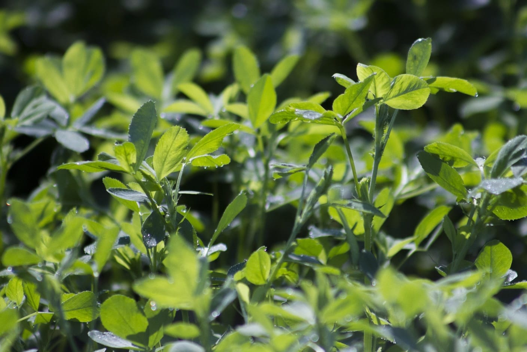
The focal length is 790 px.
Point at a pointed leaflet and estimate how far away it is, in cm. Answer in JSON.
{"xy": [142, 130], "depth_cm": 28.1}
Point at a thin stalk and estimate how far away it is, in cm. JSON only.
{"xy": [349, 156], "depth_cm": 28.3}
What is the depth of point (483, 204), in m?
0.282
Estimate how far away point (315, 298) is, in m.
0.234
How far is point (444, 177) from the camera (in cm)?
28.3
